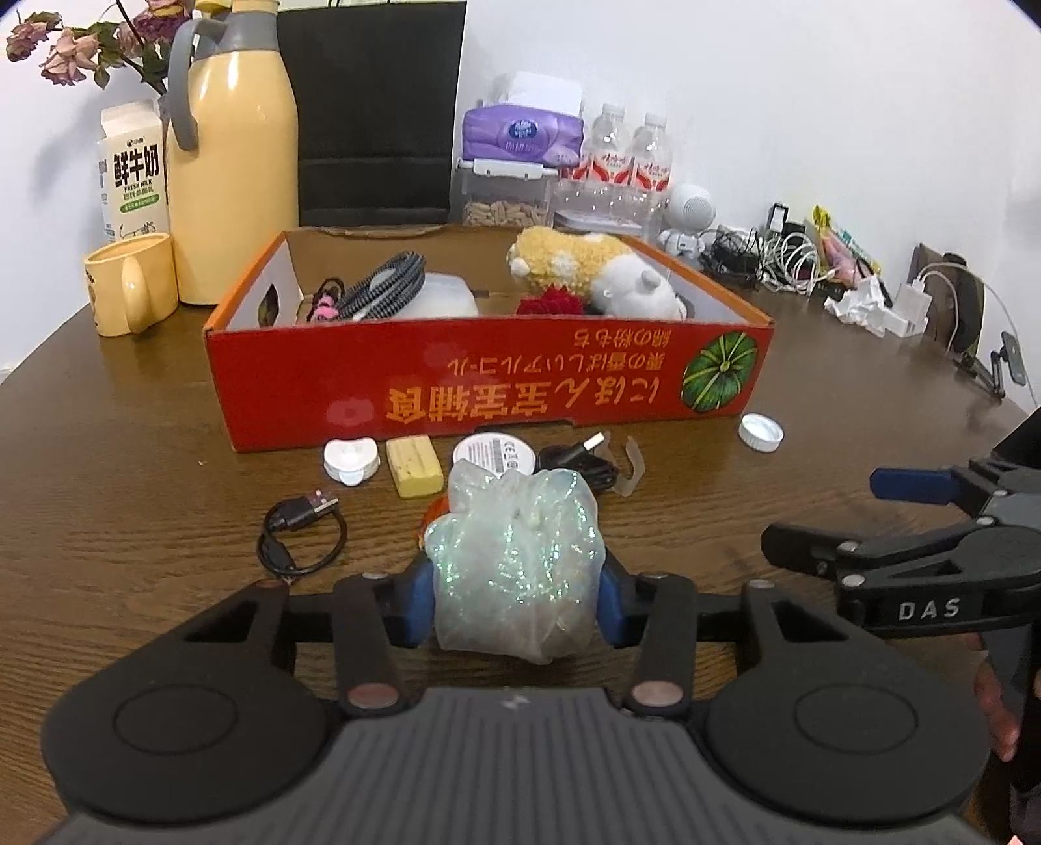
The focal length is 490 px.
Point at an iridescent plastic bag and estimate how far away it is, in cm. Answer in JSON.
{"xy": [514, 552], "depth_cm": 12.4}
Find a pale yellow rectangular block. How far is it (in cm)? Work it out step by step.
Pixel: (414, 461)
Opposite edges: (391, 472), (438, 460)
Size in pixels = sqrt((438 - 391)**2 + (472 - 460)**2) = 49 px
Actual size ~ 2.3 cm
Distance = focal length * actual size / size in pixels = 490 * 2.3 / 49 = 23.0 cm
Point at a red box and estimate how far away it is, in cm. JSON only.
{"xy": [291, 383], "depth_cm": 21.3}
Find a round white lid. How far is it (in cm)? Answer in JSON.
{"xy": [757, 429], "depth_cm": 28.9}
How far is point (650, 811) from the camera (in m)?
0.04
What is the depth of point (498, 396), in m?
0.25
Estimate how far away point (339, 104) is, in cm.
43.0
